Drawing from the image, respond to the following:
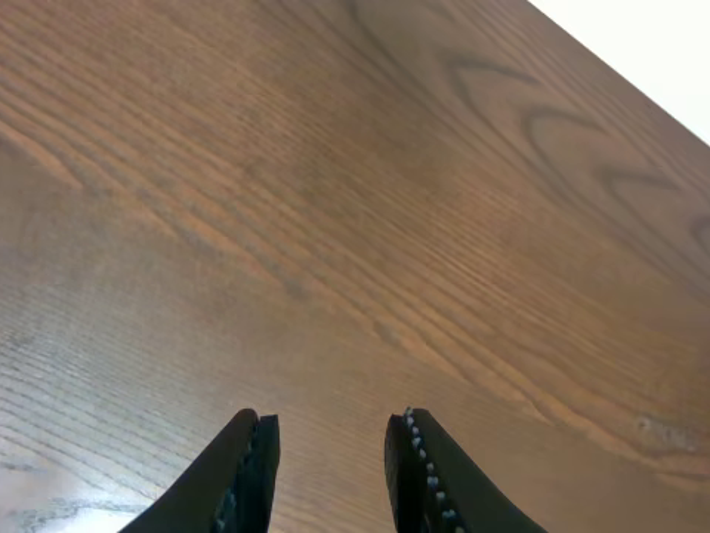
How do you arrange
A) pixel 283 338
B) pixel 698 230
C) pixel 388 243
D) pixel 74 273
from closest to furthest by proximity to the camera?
pixel 74 273, pixel 283 338, pixel 388 243, pixel 698 230

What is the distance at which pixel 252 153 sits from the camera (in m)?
0.371

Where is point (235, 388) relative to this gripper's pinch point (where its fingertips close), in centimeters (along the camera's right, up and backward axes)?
(-8.6, -5.9, -26.8)

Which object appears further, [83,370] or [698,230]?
[698,230]

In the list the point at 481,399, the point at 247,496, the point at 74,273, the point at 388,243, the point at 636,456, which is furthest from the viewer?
the point at 636,456

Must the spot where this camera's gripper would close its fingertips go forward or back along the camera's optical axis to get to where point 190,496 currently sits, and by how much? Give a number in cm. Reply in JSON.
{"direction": "back", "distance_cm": 3.4}

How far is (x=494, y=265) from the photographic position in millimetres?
444

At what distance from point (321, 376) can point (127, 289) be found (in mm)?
161

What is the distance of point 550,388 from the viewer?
18.18 inches

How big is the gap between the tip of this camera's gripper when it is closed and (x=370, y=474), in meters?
0.333

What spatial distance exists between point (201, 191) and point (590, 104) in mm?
389

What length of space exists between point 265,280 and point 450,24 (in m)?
0.284

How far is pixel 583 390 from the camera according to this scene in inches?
18.70

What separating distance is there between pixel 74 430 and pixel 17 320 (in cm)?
8.5

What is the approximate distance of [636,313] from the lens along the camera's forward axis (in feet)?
1.645

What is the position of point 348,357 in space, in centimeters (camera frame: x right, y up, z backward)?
(-0.6, -7.4, -39.4)

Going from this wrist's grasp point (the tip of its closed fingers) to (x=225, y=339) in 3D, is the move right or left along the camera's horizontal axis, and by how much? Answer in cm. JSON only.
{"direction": "left", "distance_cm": 9.3}

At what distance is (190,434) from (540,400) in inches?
12.41

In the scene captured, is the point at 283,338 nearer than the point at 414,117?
Yes

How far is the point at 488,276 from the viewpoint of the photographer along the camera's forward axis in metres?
0.442

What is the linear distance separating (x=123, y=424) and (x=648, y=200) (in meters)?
0.535

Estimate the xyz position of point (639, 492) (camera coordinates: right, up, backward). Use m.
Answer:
(0.289, -0.230, -0.496)

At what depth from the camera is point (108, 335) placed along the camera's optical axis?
1.094 ft

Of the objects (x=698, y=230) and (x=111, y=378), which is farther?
(x=698, y=230)

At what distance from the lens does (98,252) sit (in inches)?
13.08

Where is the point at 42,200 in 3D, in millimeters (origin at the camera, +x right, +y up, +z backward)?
(-216, 45, -321)

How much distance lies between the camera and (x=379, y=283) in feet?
1.327
